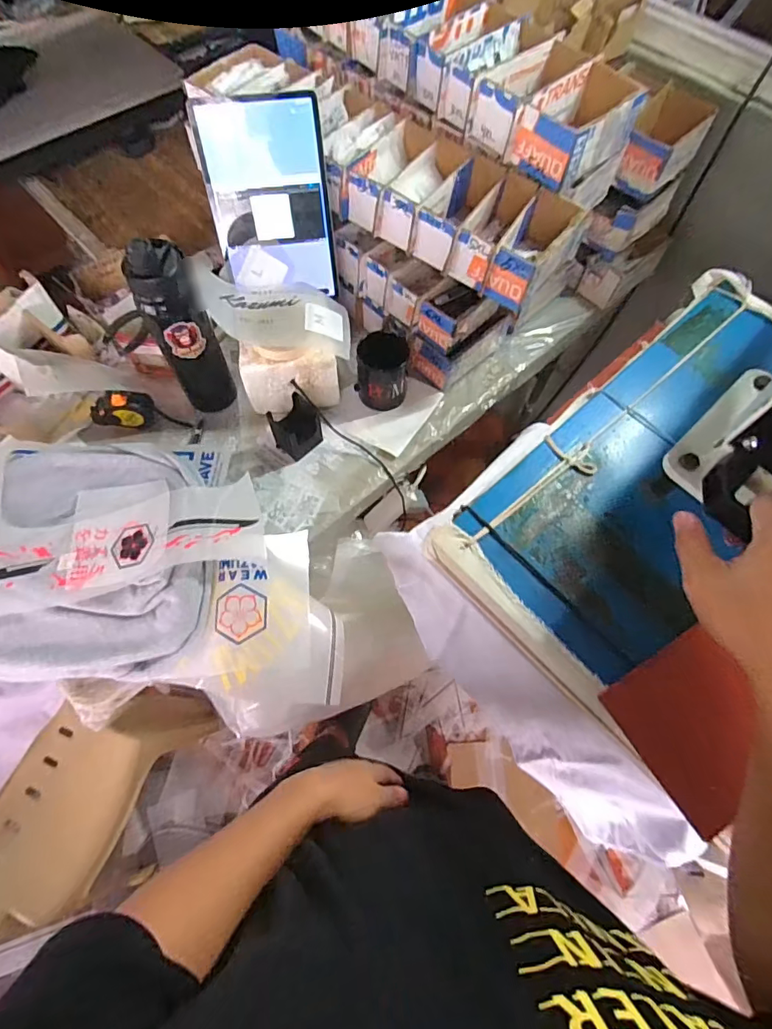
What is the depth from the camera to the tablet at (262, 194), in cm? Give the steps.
Opposite edges: (250, 95), (273, 286)
Physical size across the line of sight ≈ 26.9 cm
Size in the image = sqrt((273 - 250)^2 + (286 - 95)^2) = 192 px
Focal length ≈ 480 px
Depth = focal length * physical size / size in the image = 480 * 26.9 / 192 = 67.2 cm
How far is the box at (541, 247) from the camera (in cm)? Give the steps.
Opposite edges: (573, 204), (503, 308)
Physical size across the line of sight ≈ 17.6 cm
Size in the image = sqrt((573 - 503)^2 + (308 - 204)^2) = 125 px
Depth = focal length * physical size / size in the image = 480 * 17.6 / 125 = 67.6 cm
